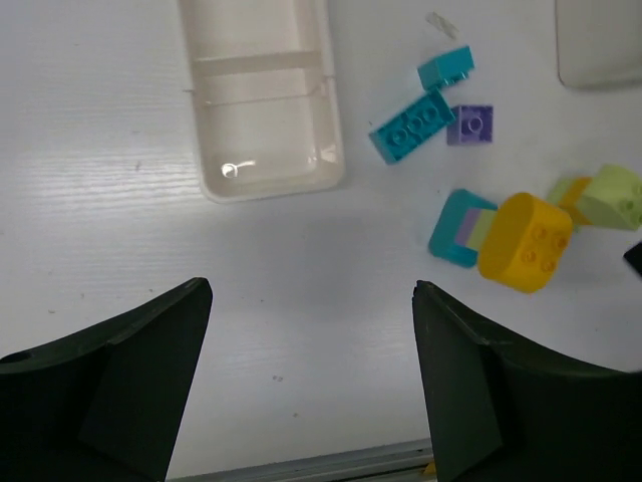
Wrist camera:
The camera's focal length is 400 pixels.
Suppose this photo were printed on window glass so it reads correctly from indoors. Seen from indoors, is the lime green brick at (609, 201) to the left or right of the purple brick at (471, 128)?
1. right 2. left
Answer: 1
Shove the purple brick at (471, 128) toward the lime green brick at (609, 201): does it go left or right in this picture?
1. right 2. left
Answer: 1
